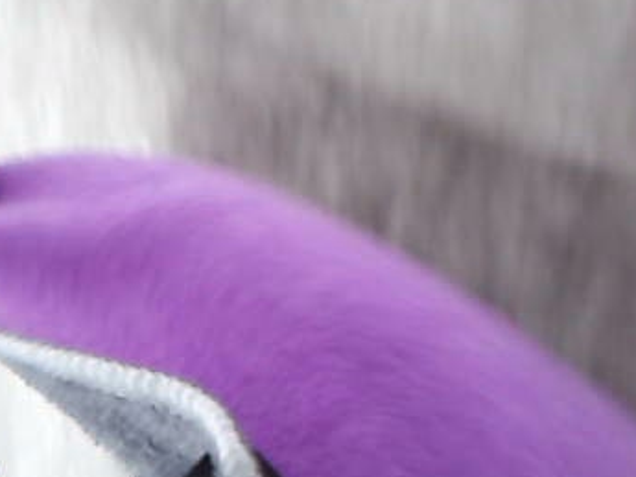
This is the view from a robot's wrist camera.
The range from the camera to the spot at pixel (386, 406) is 14 centimeters.
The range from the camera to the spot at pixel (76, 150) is 42 centimeters.
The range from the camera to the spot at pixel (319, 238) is 19 centimeters.
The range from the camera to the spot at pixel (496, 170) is 16 centimeters.
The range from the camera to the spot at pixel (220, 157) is 27 centimeters.
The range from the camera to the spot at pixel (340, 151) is 21 centimeters.
